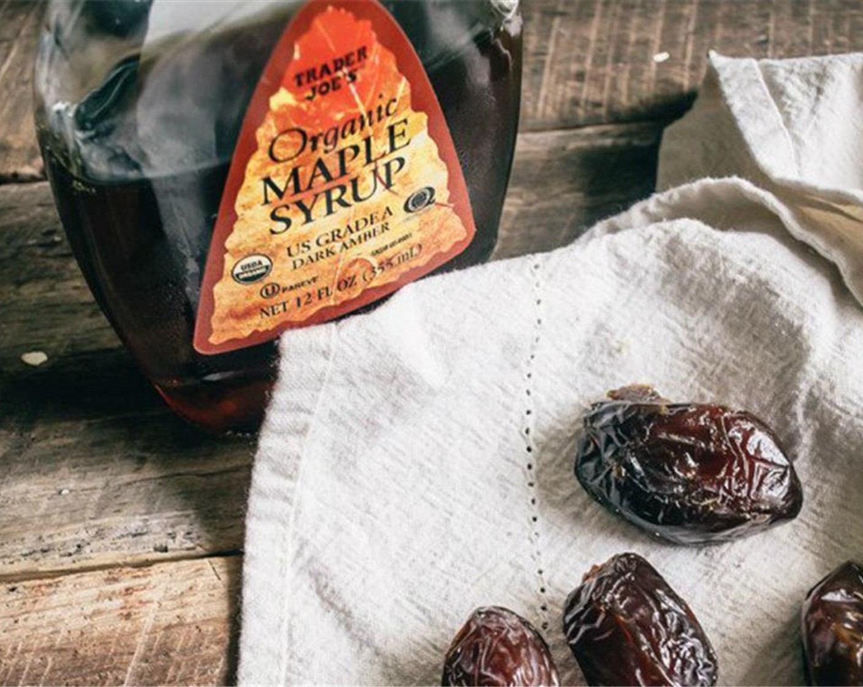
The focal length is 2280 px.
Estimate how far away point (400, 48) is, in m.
0.42
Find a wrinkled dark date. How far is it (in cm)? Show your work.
Pixel: (685, 467)
Endpoints: (580, 438), (801, 498)
Apparent span = sqrt((801 - 580)^2 + (498 - 438)^2) = 229 px
Real span: about 4.3 cm
Depth = focal length * real span / apparent span = 2280 * 4.3 / 229 = 42.8 cm
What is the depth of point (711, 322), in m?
0.46
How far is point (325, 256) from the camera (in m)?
0.45
